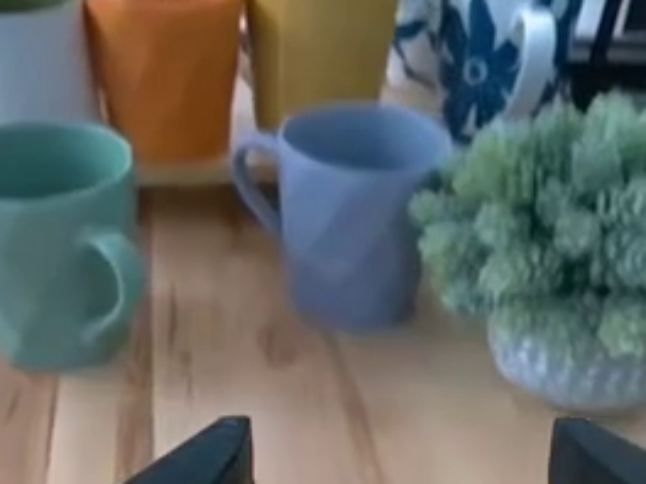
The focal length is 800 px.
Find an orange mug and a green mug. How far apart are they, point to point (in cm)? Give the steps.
Orange mug: at (165, 3), depth ≈ 41.8 cm
Green mug: at (33, 179), depth ≈ 39.8 cm
Offset across the image ≈ 11.5 cm
Depth offset = 41.8 − 39.8 = 2.0 cm
Straight-line distance = √(offset across the image² + depth offset²) = √(11.5² + 2.0²) = 11.7 cm
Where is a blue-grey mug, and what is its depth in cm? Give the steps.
Position in the image: (343, 143)
Edges: (302, 314), (354, 102)
Apparent span = √((354 − 302)² + (314 − 102)²) = 218 px
Actual span ≈ 11.9 cm
Depth = focal length × actual span ÷ apparent span = 800 × 11.9 ÷ 218 = 43.7 cm
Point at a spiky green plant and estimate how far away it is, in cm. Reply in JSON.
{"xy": [598, 233], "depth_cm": 31.0}
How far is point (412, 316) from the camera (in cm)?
45.0
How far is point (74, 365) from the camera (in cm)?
39.0
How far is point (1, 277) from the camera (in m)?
0.349
